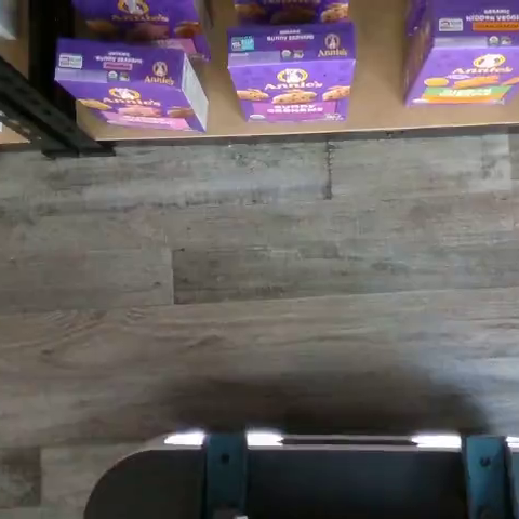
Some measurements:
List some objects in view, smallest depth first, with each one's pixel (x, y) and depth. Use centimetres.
- purple snack box: [120, 83]; 70.8 cm
- purple snack box: [303, 72]; 72.8 cm

